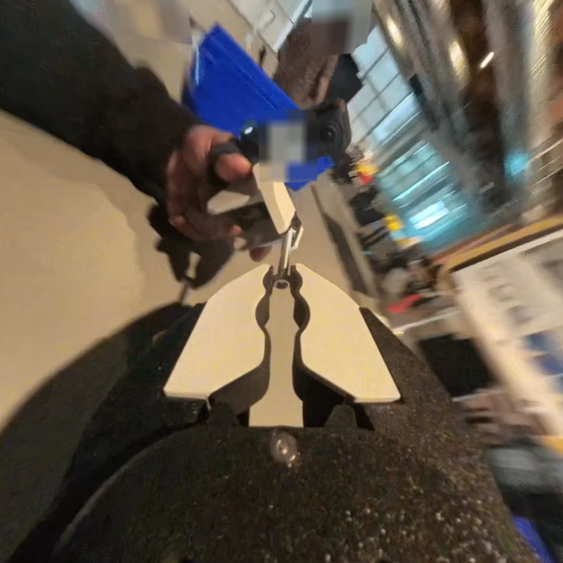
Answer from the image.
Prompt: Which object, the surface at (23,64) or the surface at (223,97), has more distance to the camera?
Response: the surface at (223,97)

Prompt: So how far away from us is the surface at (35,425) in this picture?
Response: about 12 centimetres

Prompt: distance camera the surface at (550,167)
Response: about 320 centimetres

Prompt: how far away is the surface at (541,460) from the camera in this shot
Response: about 151 centimetres

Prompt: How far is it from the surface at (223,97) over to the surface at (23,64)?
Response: about 27 centimetres

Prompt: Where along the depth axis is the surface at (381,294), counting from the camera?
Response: about 455 centimetres

